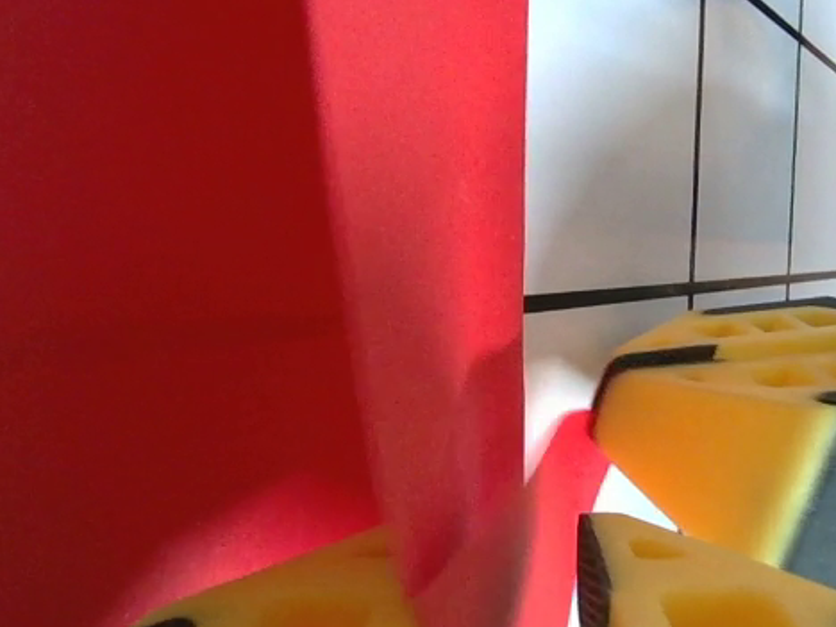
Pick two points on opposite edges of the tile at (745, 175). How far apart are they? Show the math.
Actual size ~ 9.4 cm
Opposite edges: (741, 275), (752, 8)
Size in the image = sqrt((752 - 741)**2 + (275 - 8)**2) = 267 px
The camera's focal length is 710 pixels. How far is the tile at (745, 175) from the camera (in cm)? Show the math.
Distance from the camera = focal length * actual size / size in the image = 710 * 9.4 / 267 = 25.0 cm
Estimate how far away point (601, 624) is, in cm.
7.3
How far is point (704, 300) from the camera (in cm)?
22.9
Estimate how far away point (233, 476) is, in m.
0.098
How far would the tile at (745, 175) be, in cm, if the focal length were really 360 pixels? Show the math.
Distance from the camera = focal length * actual size / size in the image = 360 * 9.4 / 267 = 12.7 cm
